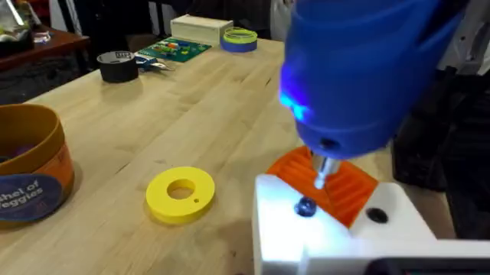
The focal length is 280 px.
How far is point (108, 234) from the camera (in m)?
0.33
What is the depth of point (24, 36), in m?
1.12
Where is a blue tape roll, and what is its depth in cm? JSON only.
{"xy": [230, 46], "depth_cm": 86.9}
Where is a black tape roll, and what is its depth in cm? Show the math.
Position in the image: (116, 61)
Endpoints: (100, 70), (135, 62)
Span in pixels = √((135 − 100)² + (70 − 62)²) = 36 px
Actual span ≈ 8.1 cm
Distance from the camera = focal length × actual span ÷ span in pixels = 280 × 8.1 ÷ 36 = 63.0 cm
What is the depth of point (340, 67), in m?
0.09
